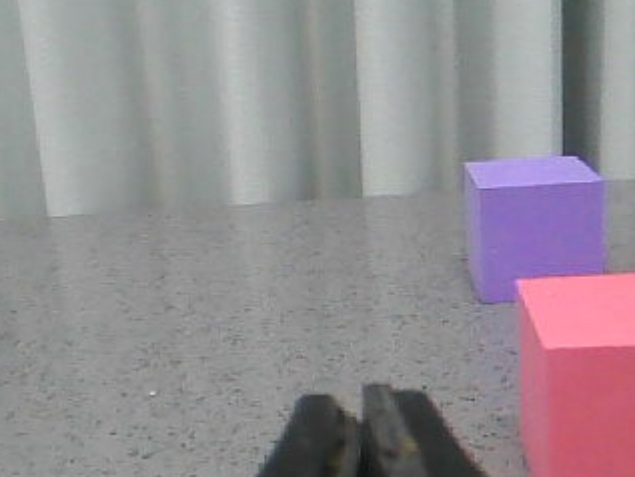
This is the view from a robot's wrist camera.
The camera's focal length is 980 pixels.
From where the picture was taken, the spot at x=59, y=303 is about 53.6 cm away.
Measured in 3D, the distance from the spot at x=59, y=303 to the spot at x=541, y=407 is 31.7 cm.
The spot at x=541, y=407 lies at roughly 29.7 cm from the camera.
